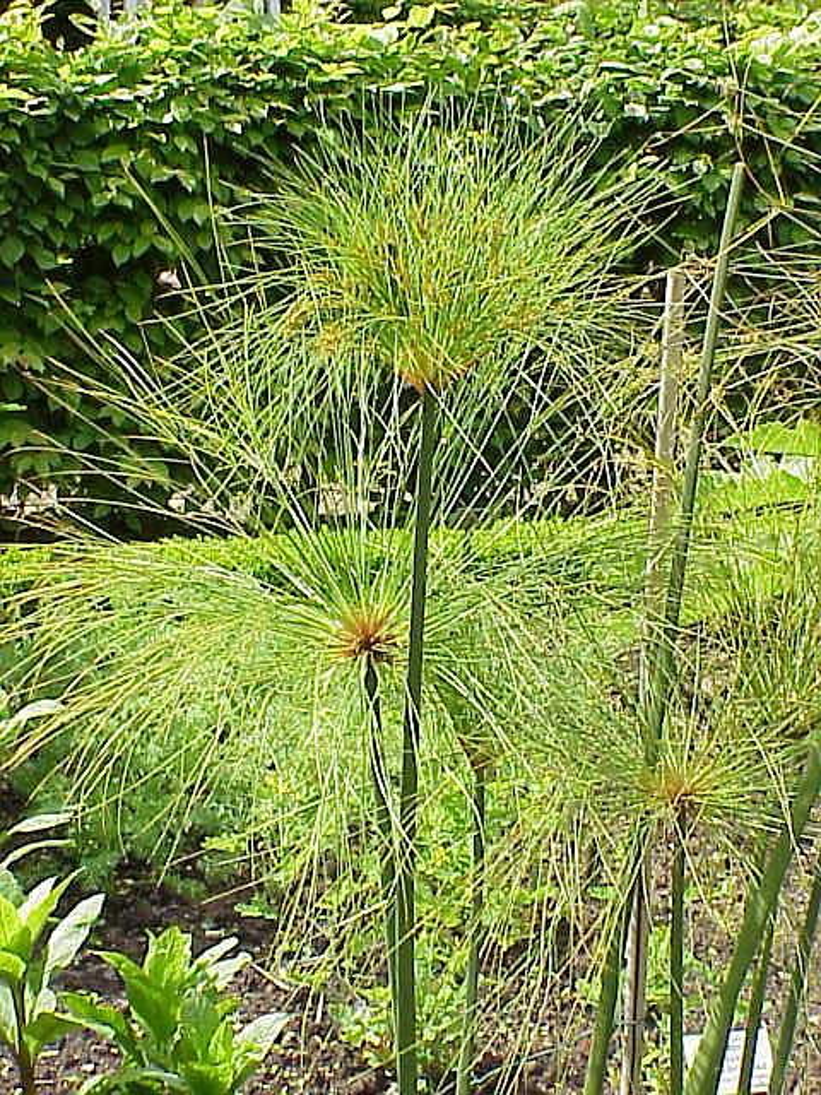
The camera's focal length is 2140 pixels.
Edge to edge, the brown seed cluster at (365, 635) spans 0.08 m.
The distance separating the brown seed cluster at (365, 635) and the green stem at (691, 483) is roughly 0.47 m.
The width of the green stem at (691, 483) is 0.02 m.
